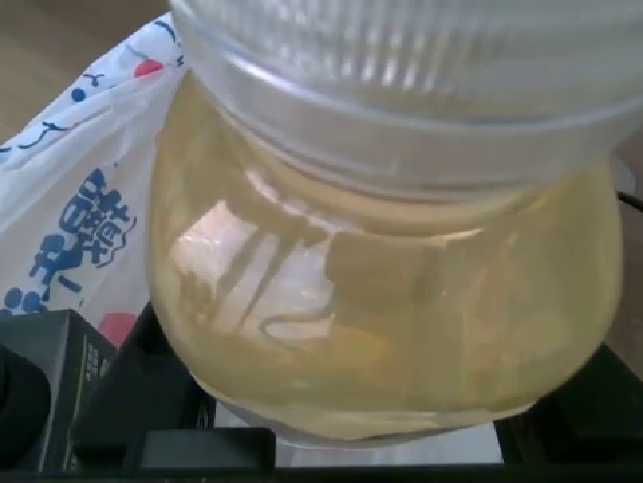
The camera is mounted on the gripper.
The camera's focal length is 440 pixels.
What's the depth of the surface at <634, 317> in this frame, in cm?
Roughly 23.5 cm.
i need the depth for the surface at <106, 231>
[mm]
Close to 206 mm.
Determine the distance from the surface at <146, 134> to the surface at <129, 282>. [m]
My estimate is 0.073 m.
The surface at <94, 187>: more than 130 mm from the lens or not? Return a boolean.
True
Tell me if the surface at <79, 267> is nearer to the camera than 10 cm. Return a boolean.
False
